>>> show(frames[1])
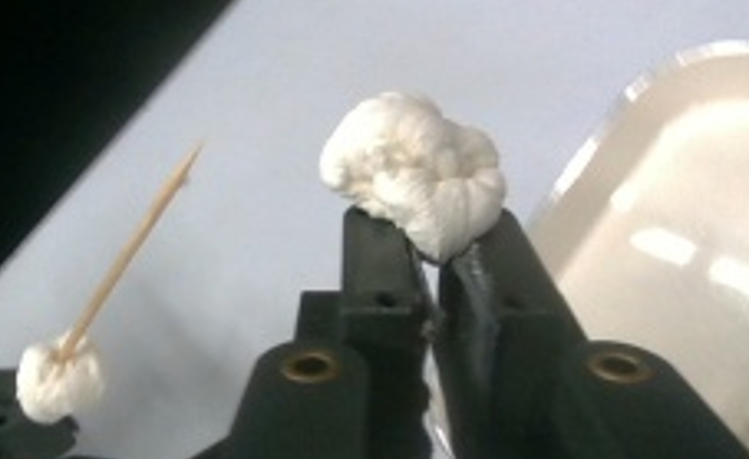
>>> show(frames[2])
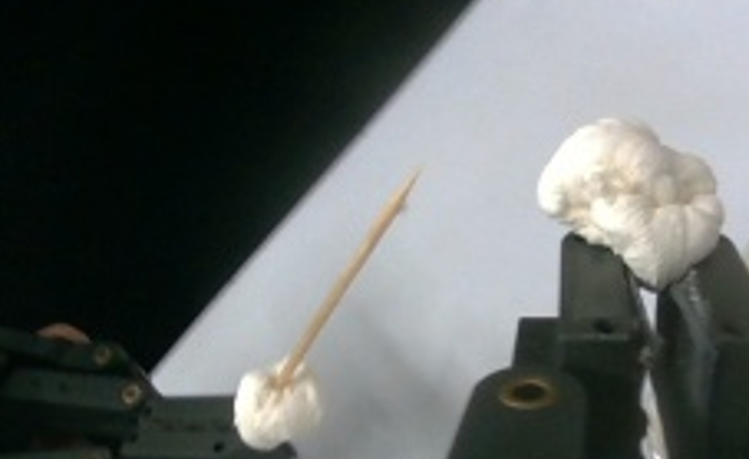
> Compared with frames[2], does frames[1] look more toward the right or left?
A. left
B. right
B
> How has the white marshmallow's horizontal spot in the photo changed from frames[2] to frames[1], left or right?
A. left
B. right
A
